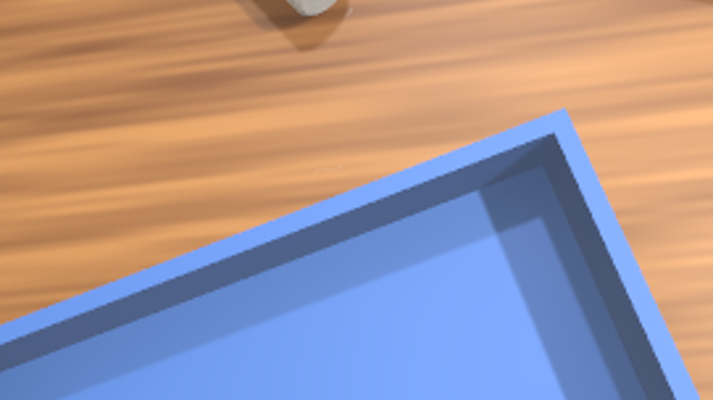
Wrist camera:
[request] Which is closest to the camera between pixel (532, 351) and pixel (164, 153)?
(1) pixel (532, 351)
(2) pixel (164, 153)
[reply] (1) pixel (532, 351)
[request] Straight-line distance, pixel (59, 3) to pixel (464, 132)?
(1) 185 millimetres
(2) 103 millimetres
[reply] (2) 103 millimetres
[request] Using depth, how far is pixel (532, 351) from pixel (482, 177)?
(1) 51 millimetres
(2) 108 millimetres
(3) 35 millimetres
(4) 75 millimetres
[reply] (3) 35 millimetres
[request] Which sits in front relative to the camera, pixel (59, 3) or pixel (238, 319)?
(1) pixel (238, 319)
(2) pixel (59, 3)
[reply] (1) pixel (238, 319)
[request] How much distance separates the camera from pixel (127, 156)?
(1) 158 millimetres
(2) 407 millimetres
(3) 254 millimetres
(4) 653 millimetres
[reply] (1) 158 millimetres
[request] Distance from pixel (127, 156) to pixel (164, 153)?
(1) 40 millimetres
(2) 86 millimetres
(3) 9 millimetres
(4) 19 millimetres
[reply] (3) 9 millimetres
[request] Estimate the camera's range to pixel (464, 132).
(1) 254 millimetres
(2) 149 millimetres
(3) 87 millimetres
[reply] (2) 149 millimetres
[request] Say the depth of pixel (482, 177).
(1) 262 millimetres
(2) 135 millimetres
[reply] (2) 135 millimetres
